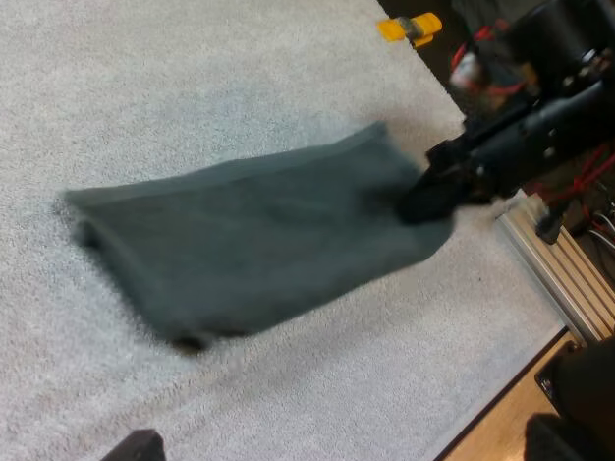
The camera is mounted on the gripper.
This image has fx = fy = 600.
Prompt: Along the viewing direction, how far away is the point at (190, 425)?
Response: Depth: 0.342 metres.

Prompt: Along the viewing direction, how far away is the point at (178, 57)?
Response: Depth: 0.460 metres.

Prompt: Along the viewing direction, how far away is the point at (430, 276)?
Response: Depth: 0.490 metres.

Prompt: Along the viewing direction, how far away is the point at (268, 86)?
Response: Depth: 0.494 metres.

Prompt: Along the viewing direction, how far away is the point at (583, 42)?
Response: Depth: 0.382 metres.

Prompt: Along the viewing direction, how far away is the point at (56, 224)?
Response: Depth: 0.356 metres.

